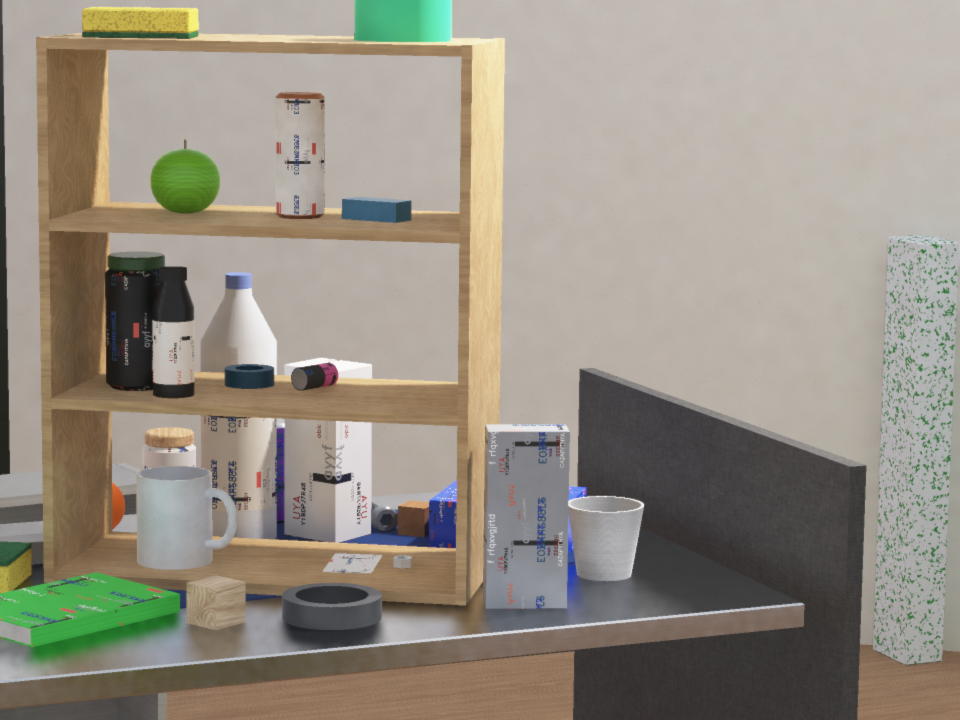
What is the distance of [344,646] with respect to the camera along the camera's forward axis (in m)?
2.588

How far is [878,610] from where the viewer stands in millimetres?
5955

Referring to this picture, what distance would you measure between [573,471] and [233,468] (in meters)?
3.199

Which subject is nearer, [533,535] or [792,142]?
[533,535]

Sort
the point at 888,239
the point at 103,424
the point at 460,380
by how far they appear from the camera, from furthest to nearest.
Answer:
1. the point at 888,239
2. the point at 103,424
3. the point at 460,380

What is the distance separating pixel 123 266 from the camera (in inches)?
110.96

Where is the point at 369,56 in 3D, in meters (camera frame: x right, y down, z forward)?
(-0.260, -0.715, 6.123)

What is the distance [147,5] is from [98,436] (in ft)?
11.268

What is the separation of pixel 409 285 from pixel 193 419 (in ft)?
2.140

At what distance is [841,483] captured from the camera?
2.787 metres

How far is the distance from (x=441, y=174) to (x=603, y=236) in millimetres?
413

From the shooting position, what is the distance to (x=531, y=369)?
614.0 centimetres

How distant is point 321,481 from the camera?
3.023 meters

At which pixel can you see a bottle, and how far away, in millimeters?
(240,440), 2991 millimeters

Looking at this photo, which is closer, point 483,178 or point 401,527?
point 483,178

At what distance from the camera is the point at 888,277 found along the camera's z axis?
5.844 meters

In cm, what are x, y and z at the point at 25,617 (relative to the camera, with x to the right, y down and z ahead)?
(-45.6, 25.9, 260.9)

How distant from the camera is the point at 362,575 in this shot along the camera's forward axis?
2826 mm
